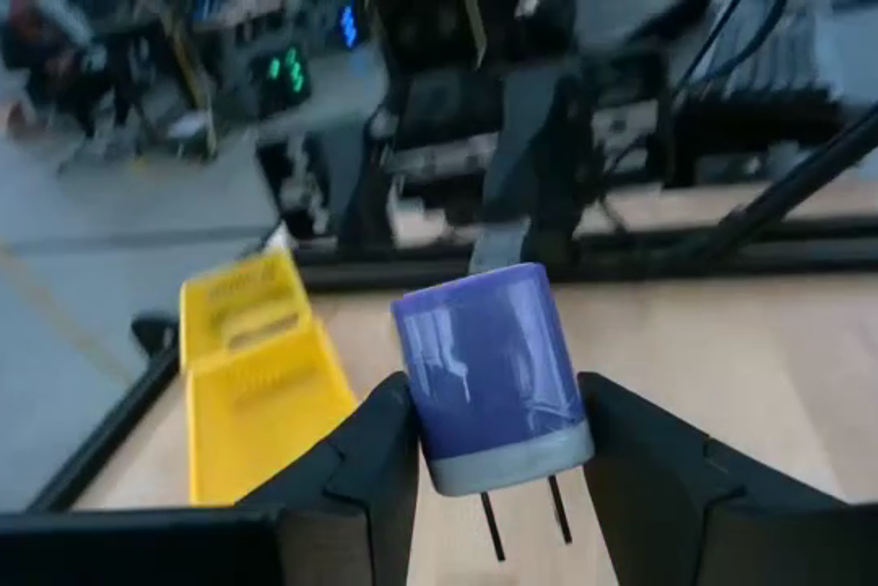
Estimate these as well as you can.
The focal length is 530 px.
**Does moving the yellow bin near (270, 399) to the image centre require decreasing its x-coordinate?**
no

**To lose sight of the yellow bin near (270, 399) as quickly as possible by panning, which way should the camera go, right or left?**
right

